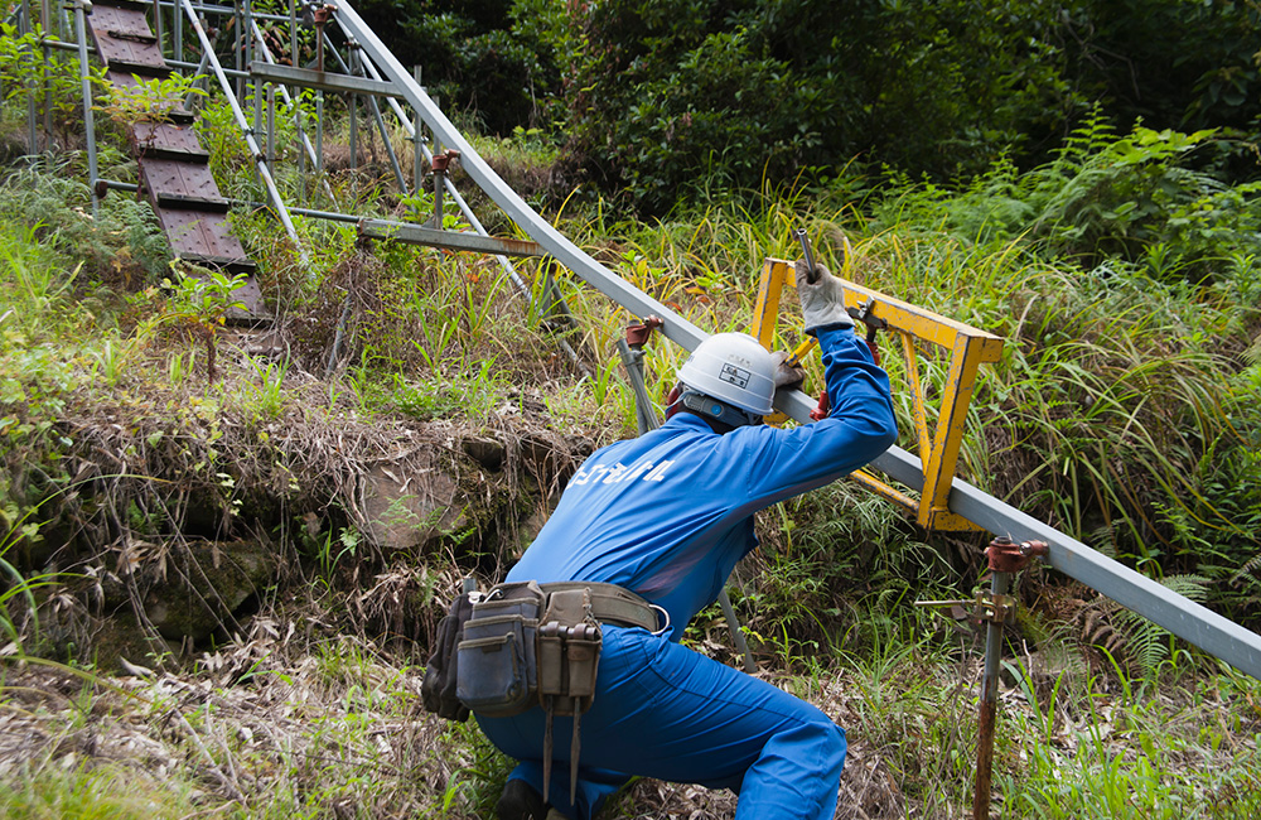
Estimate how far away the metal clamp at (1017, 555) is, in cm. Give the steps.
Edge pixels: (987, 548), (1046, 554)
Actual size ≈ 15.8 cm
Size in pixels = √((1046 − 987)² + (554 − 548)²) = 59 px
Focal length ≈ 900 px
Distance = focal length × actual size / size in pixels = 900 × 15.8 / 59 = 241.0 cm
